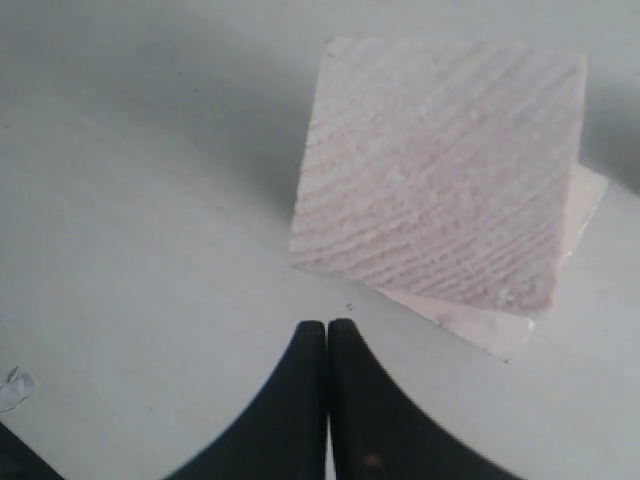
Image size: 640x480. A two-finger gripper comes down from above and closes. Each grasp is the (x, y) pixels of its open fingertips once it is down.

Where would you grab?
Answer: [[292, 176], [596, 213]]

